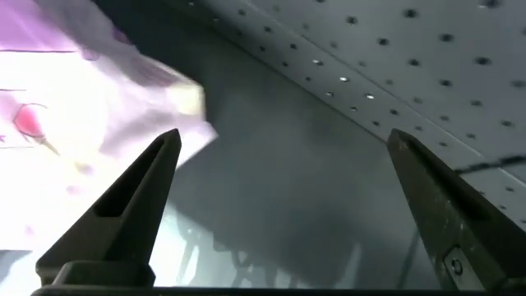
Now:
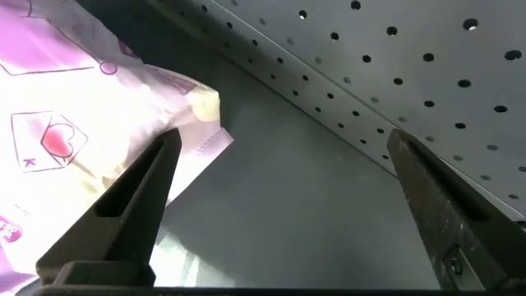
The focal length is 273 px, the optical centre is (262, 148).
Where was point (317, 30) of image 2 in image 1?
out of view
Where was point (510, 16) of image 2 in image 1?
out of view
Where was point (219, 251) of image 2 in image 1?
[186, 198]
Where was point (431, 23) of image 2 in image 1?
out of view
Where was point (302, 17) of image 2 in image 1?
out of view
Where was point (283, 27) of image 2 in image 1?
out of view
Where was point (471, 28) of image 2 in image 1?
out of view
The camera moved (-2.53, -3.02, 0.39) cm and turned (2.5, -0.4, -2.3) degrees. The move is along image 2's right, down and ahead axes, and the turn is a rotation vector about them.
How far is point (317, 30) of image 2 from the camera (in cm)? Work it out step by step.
Same point in image 1: out of view, so can't triangulate
Depth by eye ≈ 17.1 cm
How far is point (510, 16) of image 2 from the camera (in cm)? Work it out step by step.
Same point in image 1: out of view, so can't triangulate
Depth by eye ≈ 11.5 cm
